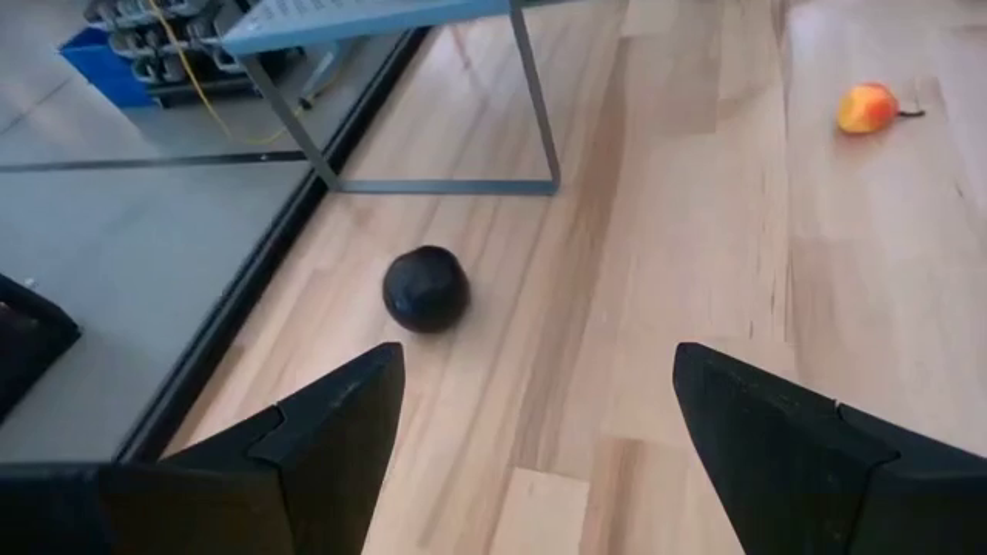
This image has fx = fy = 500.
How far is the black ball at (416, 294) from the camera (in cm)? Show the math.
Physical size: about 5.4 cm
Edge pixels: (386, 307), (464, 275)
Apparent size = sqrt((464 - 386)^2 + (307 - 275)^2) = 84 px
Distance = focal length * physical size / apparent size = 500 * 5.4 / 84 = 32.1 cm
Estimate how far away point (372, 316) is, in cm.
36.5
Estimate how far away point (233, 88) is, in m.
2.78
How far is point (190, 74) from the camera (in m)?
2.78
